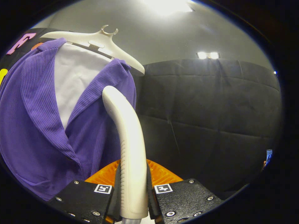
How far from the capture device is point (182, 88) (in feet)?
2.200

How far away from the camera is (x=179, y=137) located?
22.00 inches

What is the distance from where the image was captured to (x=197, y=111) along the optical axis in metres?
0.556

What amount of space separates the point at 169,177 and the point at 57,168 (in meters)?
0.211

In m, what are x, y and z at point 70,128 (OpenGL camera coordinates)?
(-0.142, -0.033, -0.142)

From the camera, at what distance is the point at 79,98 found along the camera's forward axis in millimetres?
156

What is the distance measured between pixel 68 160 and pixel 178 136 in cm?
54.7

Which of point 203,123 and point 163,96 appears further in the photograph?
point 163,96

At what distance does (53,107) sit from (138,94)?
2.611 ft

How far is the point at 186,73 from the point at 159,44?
1257mm

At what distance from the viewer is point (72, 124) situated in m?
0.145

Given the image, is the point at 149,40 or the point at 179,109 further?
the point at 149,40

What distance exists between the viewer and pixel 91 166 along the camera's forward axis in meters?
0.163

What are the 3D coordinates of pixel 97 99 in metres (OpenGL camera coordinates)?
(-0.102, 0.029, -0.182)

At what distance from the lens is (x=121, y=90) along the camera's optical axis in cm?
23.3

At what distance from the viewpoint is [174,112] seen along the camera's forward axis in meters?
0.638

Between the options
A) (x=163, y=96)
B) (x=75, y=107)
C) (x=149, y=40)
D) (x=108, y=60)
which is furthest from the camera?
(x=149, y=40)
